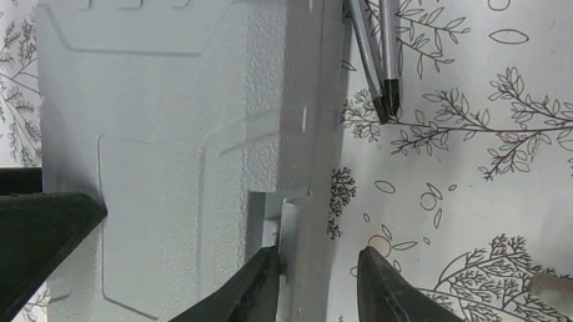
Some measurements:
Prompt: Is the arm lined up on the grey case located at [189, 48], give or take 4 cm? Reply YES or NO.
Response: NO

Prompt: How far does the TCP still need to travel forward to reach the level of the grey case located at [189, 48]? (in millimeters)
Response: Roughly 48 mm

